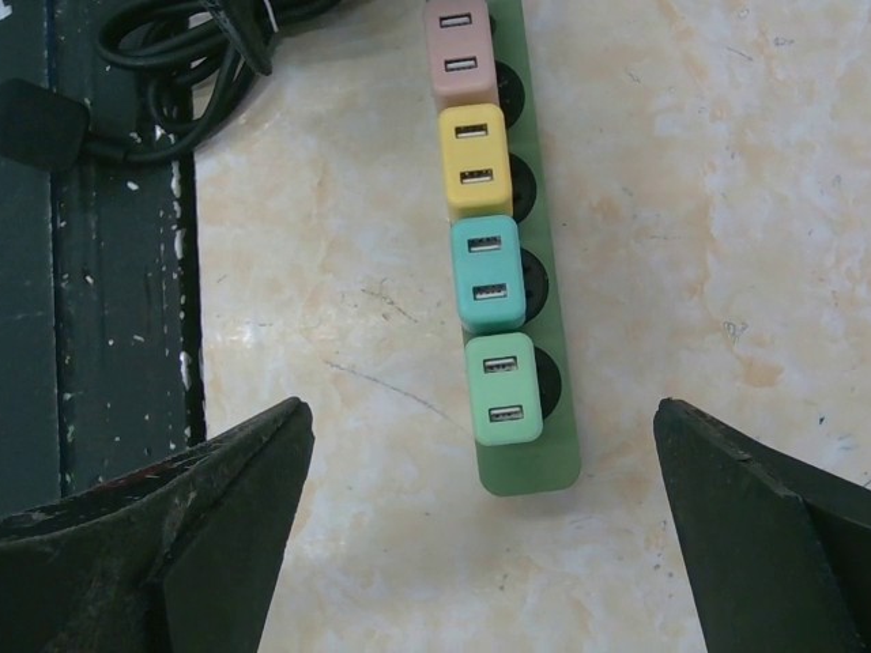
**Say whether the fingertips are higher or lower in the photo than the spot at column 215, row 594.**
higher

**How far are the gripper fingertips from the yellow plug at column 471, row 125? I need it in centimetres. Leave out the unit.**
12.4

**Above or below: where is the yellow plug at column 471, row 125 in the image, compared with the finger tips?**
above

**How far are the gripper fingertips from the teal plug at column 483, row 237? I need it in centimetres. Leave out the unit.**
9.0

